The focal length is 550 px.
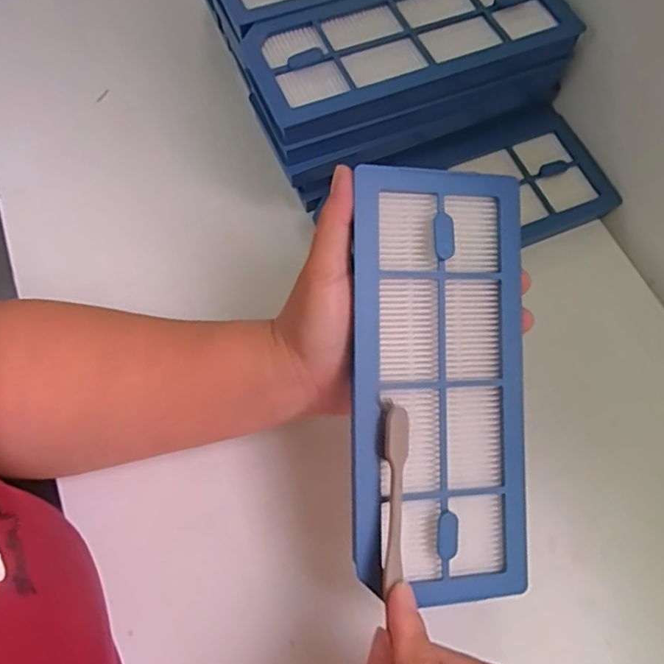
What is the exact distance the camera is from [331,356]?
0.263 metres

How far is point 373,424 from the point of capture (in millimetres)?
260

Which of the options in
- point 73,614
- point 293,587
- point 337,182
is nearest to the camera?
point 73,614

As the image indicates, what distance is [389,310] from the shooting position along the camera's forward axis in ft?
0.875

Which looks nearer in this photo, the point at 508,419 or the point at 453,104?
the point at 508,419

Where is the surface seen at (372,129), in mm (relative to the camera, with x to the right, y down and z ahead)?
(25, -126, 341)

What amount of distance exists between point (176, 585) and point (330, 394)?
0.460ft

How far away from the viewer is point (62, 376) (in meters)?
0.269

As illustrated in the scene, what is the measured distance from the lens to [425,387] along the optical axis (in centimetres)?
26.7

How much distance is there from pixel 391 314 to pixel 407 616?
13.1cm

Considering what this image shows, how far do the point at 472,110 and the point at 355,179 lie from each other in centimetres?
16.0

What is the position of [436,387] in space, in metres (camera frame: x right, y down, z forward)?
(0.051, 0.027, 0.267)

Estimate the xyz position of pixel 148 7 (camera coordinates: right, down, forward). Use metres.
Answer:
(-0.168, -0.297, 0.501)

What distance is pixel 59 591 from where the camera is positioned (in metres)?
0.206

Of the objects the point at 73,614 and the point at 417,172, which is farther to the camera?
the point at 417,172

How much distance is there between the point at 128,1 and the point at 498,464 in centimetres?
50.4

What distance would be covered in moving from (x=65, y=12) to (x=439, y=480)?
0.515 metres

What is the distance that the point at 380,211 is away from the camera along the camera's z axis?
26.1 centimetres

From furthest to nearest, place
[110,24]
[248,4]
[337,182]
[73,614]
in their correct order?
[110,24]
[248,4]
[337,182]
[73,614]

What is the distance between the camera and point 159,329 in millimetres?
287

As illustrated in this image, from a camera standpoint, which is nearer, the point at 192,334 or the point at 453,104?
the point at 192,334

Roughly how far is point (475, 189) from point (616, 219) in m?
0.191

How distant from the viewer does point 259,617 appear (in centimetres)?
30.0
